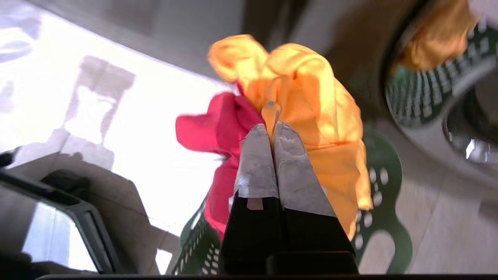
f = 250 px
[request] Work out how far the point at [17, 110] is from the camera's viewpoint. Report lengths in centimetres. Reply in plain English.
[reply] 63.3 cm.
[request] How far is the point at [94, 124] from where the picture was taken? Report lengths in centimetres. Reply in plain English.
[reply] Roughly 65.2 cm.
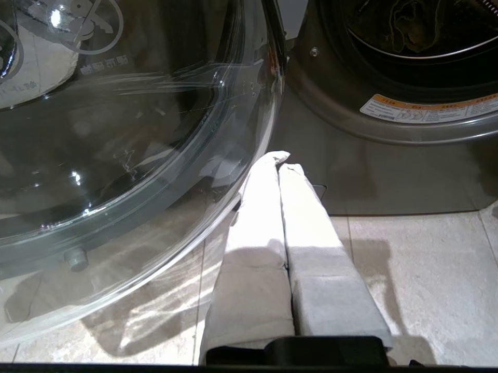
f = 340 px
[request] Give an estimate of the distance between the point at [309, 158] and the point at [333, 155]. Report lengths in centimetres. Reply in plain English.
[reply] They're about 4.2 cm apart.
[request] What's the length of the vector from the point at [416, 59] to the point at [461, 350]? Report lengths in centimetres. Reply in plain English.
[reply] The distance is about 57.0 cm.
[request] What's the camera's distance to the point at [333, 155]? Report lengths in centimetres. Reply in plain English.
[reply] The depth is 59.8 cm.
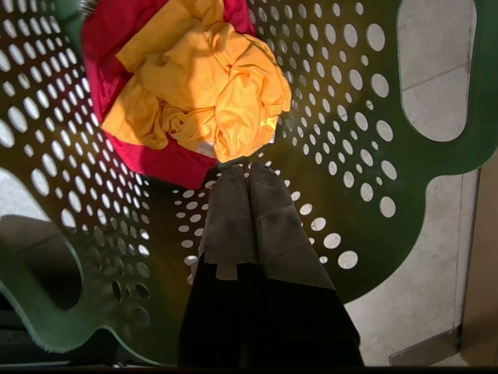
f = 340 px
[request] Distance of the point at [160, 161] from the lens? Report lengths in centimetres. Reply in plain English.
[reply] Estimated at 46.9 cm.
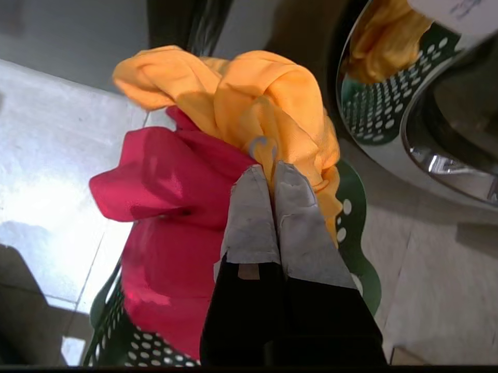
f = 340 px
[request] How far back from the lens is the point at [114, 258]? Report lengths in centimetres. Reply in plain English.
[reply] It's about 64.8 cm away.
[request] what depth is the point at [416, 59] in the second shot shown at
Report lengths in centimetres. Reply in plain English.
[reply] 56.1 cm from the camera.
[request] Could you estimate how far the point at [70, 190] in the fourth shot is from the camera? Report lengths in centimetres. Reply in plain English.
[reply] The depth is 63.3 cm.
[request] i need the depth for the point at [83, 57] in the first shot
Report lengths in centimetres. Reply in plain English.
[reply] The point at [83, 57] in the first shot sits about 66.1 cm away.
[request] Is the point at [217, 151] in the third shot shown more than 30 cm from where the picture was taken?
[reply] Yes.
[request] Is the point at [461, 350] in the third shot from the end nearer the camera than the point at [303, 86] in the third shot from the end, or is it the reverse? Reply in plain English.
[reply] Pretty sure it's the point at [303, 86] in the third shot from the end.
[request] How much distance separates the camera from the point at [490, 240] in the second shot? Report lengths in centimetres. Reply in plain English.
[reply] 80.0 cm.
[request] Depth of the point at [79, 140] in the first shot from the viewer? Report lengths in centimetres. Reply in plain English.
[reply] Approximately 64.5 cm.
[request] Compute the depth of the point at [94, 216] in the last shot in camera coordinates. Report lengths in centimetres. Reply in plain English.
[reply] Close to 64.2 cm.
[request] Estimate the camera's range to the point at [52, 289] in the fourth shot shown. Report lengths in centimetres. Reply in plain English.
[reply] I'd estimate 61.3 cm.
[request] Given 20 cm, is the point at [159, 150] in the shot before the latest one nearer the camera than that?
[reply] No.
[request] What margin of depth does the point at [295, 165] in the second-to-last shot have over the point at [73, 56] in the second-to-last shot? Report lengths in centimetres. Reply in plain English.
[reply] Around 11.1 cm, I think.
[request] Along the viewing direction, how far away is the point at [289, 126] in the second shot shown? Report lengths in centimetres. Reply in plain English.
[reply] Somewhere near 53.6 cm.
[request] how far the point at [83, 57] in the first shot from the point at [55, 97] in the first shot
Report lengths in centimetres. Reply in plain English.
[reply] Approximately 12.7 cm.
